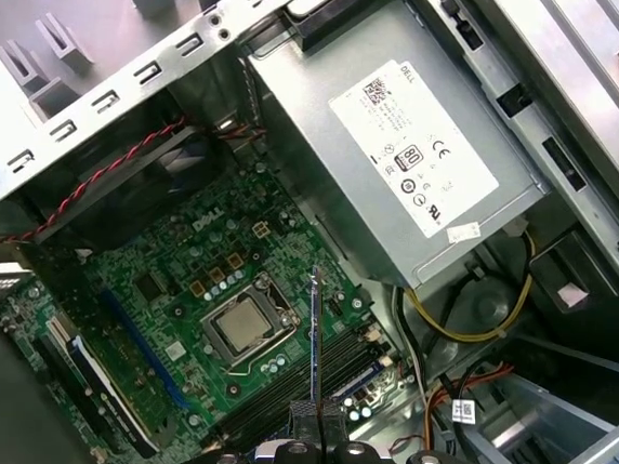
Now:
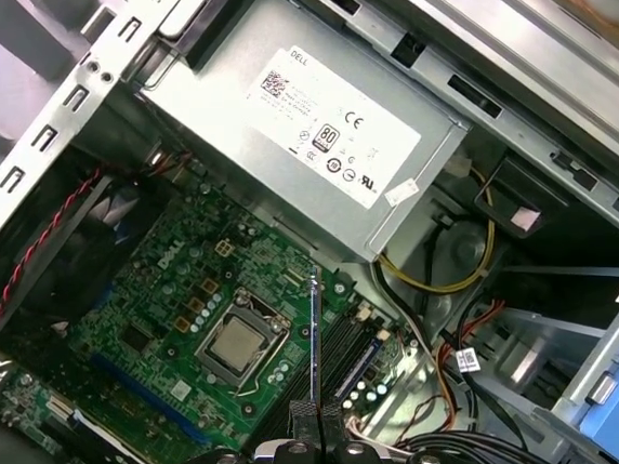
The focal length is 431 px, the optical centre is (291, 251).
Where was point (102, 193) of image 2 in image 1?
[181, 141]
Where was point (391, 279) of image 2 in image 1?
[408, 310]
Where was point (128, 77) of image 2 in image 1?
[241, 40]
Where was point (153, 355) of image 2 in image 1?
[160, 309]
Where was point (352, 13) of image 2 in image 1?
[473, 48]
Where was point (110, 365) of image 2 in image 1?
[118, 305]
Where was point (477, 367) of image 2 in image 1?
[473, 421]
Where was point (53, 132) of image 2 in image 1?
[157, 69]
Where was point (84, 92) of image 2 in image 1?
[199, 41]
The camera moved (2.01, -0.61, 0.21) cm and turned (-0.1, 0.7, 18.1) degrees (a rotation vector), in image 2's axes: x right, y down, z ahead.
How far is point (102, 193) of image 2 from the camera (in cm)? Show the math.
Match in image 1: (181, 141)
Lens distortion: small
Without the rotation = (181, 141) rotated by (0.1, -0.7, -18.1) degrees = (146, 180)
Disparity in x = 146 - 102 = 44 px
Pixels from centre = 146 - 291 = -145 px
Depth = (focal length · move right - pixels from centre · move ahead) / disparity = (431 · 2.01 - (-145) · 0.21) / 44 = (866.31 - (-30.45)) / 44 = 896.76 / 44 = 20.4 cm
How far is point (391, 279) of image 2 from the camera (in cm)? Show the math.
Match in image 1: (408, 310)
Lens distortion: small
Without the rotation = (408, 310) rotated by (0.1, -0.7, -18.1) degrees = (415, 271)
Disparity in x = 415 - 391 = 24 px
Pixels from centre = 415 - 291 = 124 px
Depth = (focal length · move right - pixels from centre · move ahead) / disparity = (431 · 2.01 - 124 · 0.21) / 24 = (866.31 - 26.04) / 24 = 840.27 / 24 = 35.0 cm
